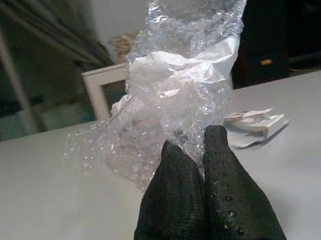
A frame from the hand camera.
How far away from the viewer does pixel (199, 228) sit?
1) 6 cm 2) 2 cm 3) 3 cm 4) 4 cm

1) 6 cm

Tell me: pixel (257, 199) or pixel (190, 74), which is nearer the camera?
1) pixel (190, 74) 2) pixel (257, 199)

2) pixel (257, 199)

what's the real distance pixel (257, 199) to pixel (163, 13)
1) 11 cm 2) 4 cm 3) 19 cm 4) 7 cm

1) 11 cm

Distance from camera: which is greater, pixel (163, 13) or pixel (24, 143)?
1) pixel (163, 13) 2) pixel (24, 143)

2) pixel (24, 143)

